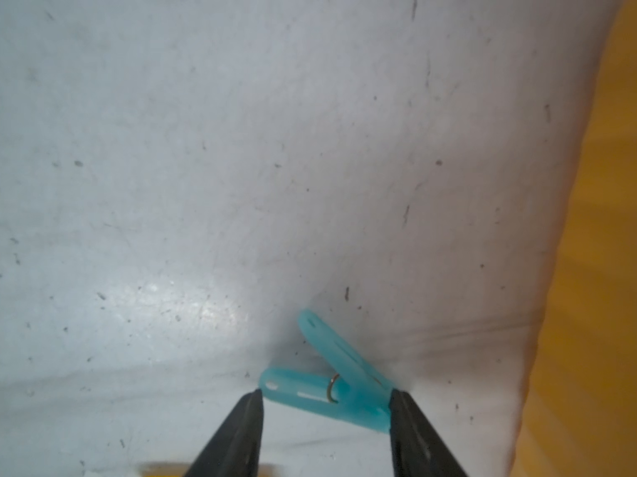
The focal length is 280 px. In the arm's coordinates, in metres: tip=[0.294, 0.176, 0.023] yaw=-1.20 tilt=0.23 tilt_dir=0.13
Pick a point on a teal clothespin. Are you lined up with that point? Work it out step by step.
Teal clothespin: at (352, 371)
Where the gripper would land: (328, 391)
Error right in the image ≈ 0.008 m
Error up in the image ≈ 0.008 m
Image right, in the arm's axes = (cos(yaw), sin(yaw)) = (cos(-1.20), sin(-1.20)) = (0.362, -0.932)
Image up, in the arm's axes = (-sin(yaw), cos(yaw)) = (0.932, 0.362)
Move = error right × image right + error up × image up = 0.008 × (0.362, -0.932) + 0.008 × (0.932, 0.362) = (0.010, -0.005) m
New position = tip + move = (0.294, 0.176) + (0.010, -0.005) = (0.304, 0.171) m
Length of the move = √(0.010² + (-0.005)²) = 0.011 m
Lined up (within 0.02 m)? 0.011 < 0.02, so yes
